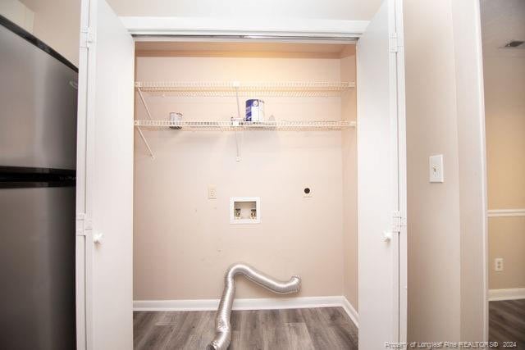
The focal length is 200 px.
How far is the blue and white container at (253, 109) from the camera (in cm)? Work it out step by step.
Edge pixels: (254, 98), (254, 122)
Physical size ≈ 20.2 cm
Apparent size = 122 - 98 = 24 px
Distance = focal length * physical size / apparent size = 200 * 20.2 / 24 = 168.3 cm
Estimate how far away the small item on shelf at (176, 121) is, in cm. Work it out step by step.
Edge pixels: (176, 112), (176, 129)
Physical size ≈ 15.4 cm
Apparent size = 129 - 112 = 17 px
Distance = focal length * physical size / apparent size = 200 * 15.4 / 17 = 181.2 cm
